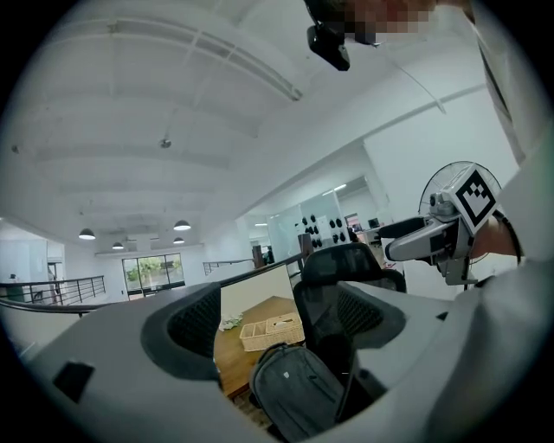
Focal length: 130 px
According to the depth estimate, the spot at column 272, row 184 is 7.6 ft from the camera.
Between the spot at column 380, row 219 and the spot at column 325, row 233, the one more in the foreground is the spot at column 380, row 219.
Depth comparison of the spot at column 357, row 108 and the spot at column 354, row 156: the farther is the spot at column 354, row 156.
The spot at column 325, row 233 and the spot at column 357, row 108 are 10.3 ft apart.
